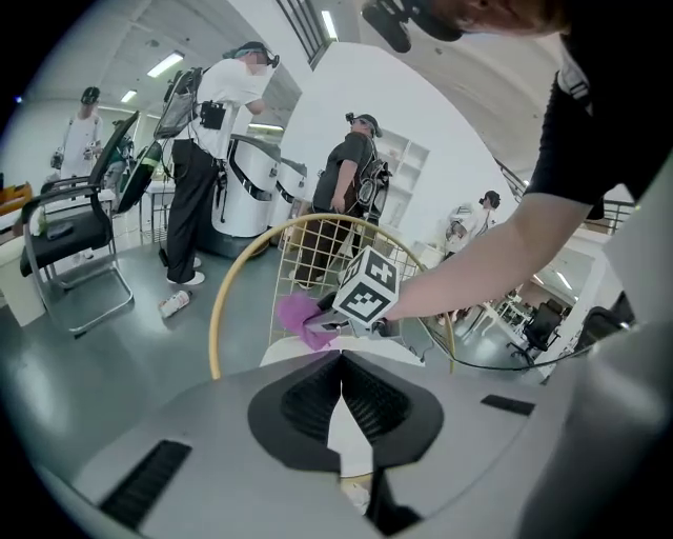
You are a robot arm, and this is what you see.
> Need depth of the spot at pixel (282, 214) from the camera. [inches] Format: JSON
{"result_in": 69.6}
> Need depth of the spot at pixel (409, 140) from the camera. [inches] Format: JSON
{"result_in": 64.7}
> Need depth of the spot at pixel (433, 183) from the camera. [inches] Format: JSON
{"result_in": 72.4}
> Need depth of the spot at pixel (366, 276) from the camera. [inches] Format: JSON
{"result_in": 7.5}
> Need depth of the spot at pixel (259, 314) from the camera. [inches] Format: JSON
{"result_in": 37.9}
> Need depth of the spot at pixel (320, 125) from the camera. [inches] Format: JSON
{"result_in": 71.6}
